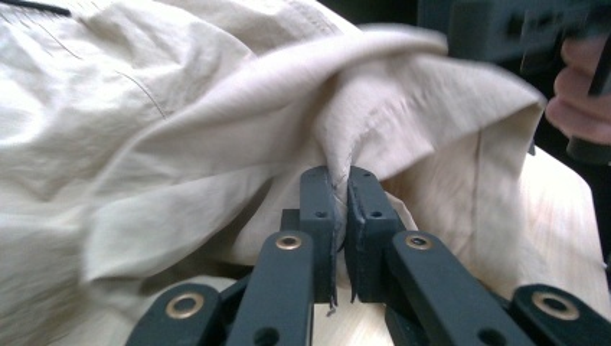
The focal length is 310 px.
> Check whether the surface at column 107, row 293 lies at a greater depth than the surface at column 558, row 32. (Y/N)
N
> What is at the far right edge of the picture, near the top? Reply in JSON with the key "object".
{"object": "part of a hand"}
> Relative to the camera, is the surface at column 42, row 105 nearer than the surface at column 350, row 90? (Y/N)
N
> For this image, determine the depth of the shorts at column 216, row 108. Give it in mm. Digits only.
115
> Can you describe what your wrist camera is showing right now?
My dark gripper jaws are closed on a piece of beige fabric that looks like a garment, with its folds bunched up above and around them. The cloth spreads across the left side of the view and partly covers a light wood-toned surface. At the upper right, part of a hand is visible near some dark equipment, and parts of the picture are blurred.
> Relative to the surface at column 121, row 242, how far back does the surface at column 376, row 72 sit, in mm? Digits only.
23
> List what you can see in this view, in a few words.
Beige cloth, dark gripper jaws, light wooden surface, part of a hand, dark equipment
